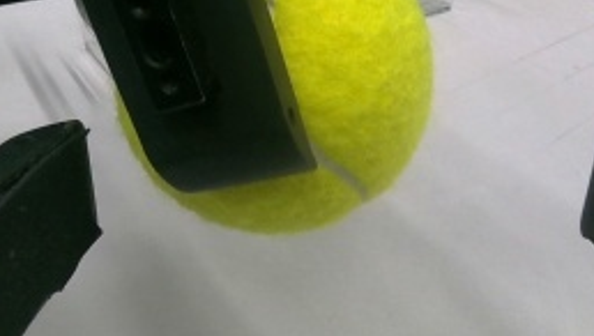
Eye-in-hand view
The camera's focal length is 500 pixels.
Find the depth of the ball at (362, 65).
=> Around 8.0 cm.
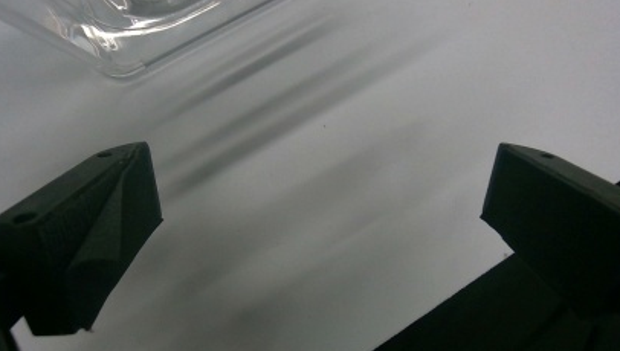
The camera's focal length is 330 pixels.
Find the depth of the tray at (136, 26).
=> Around 10.0 cm.
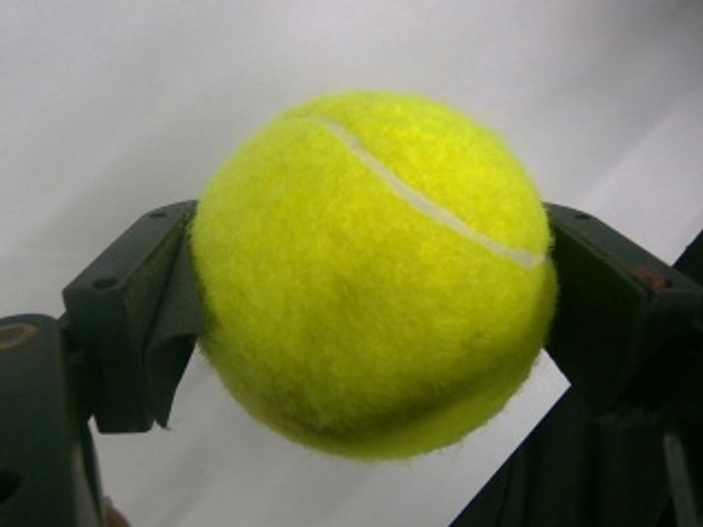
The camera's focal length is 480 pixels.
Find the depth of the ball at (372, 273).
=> Around 6.8 cm.
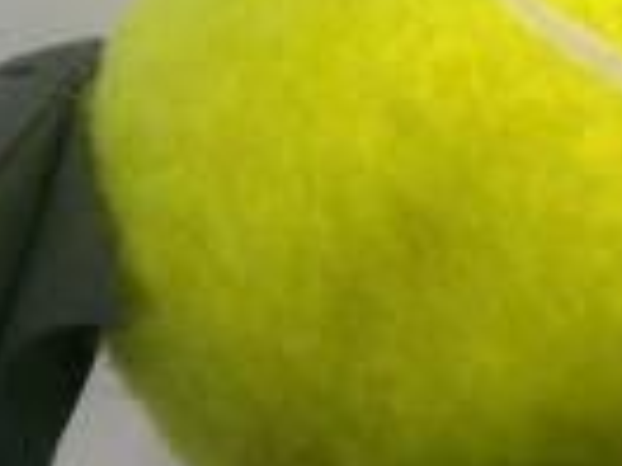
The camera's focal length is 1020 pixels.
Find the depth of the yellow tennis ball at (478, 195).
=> Around 6.6 cm.
